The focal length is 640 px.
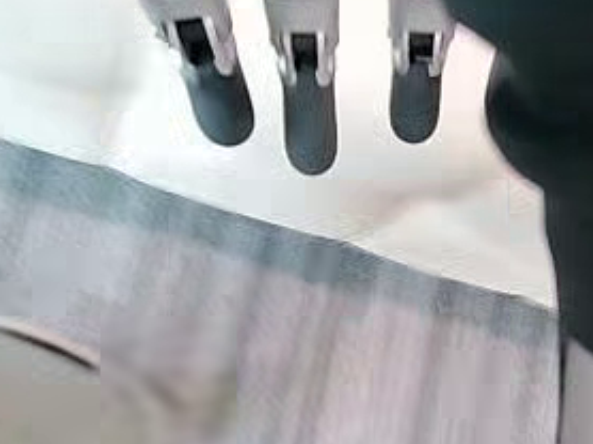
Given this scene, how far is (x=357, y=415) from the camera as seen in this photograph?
63.7 cm

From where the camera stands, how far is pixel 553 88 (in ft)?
0.178

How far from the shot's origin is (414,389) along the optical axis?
0.659m

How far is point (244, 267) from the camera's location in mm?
628
